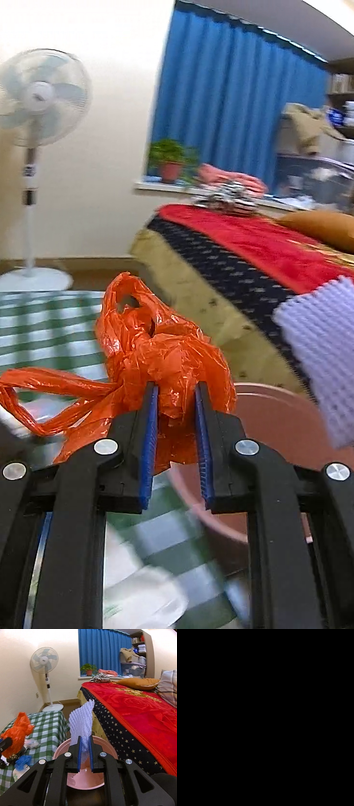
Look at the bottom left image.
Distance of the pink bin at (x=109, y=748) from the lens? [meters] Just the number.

0.335

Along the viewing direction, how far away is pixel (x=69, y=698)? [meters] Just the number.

1.614

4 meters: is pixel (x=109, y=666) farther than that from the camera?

nope

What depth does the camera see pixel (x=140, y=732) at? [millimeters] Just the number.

205

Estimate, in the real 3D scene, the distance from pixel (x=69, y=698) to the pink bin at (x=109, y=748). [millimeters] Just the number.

1455

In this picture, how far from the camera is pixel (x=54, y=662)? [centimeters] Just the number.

99.3

